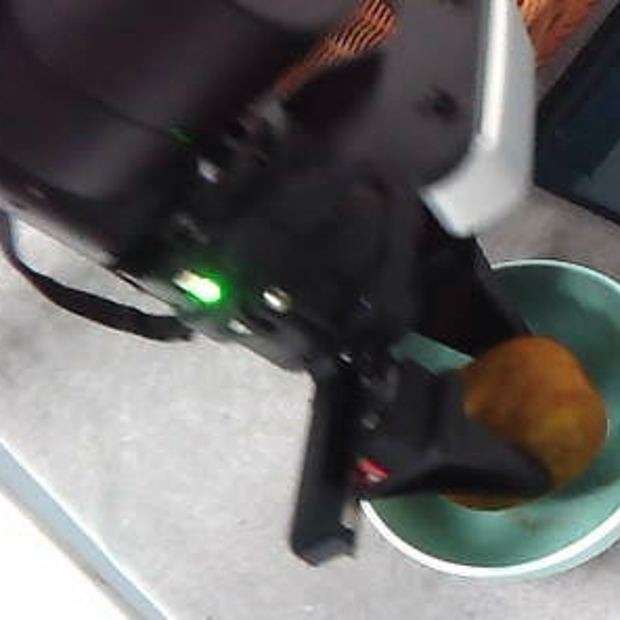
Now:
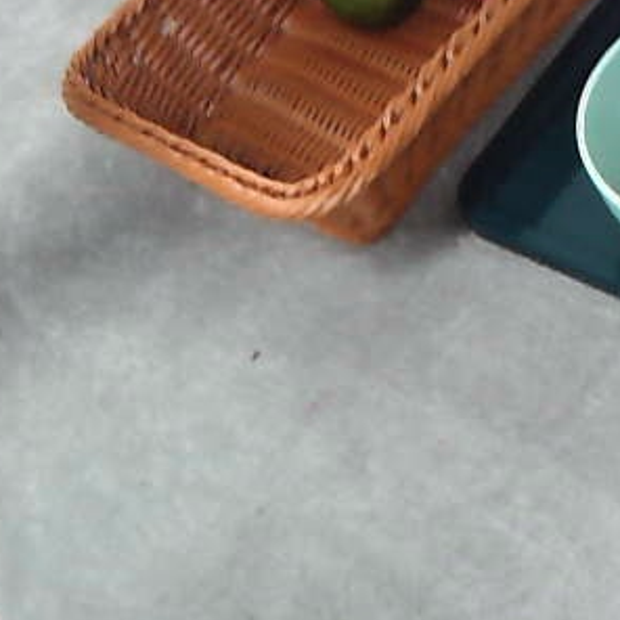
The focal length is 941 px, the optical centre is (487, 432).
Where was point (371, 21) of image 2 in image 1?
out of view
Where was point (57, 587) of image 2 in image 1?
[149, 509]
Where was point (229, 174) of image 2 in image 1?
hidden
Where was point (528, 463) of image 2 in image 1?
hidden
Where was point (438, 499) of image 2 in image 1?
hidden
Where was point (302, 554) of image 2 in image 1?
hidden
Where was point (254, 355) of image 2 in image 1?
hidden
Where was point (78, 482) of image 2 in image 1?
[166, 414]
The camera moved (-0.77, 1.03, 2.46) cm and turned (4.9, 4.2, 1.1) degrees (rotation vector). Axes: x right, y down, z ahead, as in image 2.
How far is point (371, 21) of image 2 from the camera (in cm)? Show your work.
Same point in image 1: out of view, so can't triangulate
Depth: about 46.8 cm
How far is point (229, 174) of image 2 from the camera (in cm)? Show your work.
Same point in image 1: hidden, so can't triangulate
Depth: about 38.5 cm
